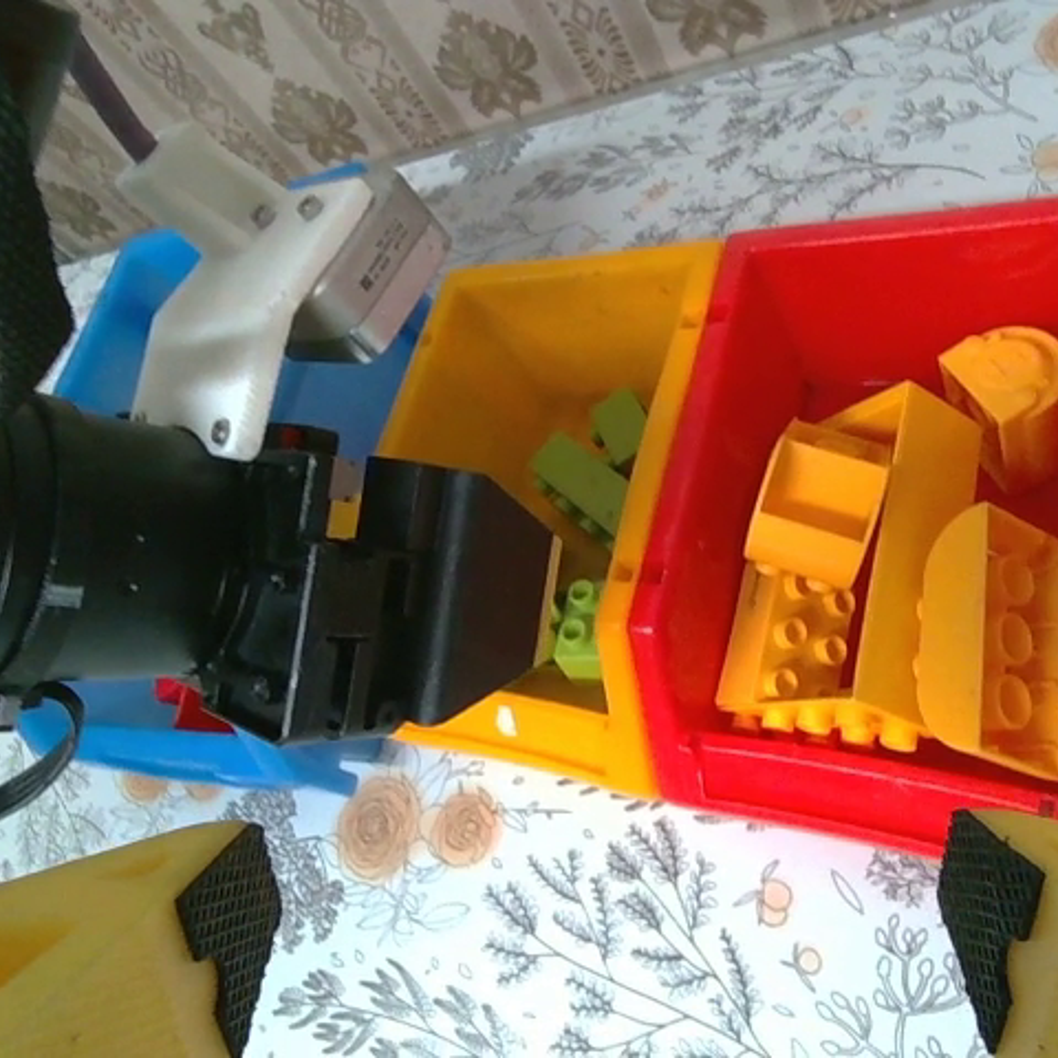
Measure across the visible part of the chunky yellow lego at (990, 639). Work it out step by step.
True size ~ 6.4 cm
Edges: (990, 505), (990, 761)
Size in pixels = 761 - 505 = 256 px
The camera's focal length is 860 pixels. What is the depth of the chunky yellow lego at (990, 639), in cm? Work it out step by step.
Distance = focal length * true size / size in pixels = 860 * 6.4 / 256 = 21.5 cm
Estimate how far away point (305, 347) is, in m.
0.203
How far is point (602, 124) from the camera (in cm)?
47.4
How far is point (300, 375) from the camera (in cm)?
43.1
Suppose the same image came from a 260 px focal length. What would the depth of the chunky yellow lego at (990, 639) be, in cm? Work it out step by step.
Distance = focal length * true size / size in pixels = 260 * 6.4 / 256 = 6.5 cm
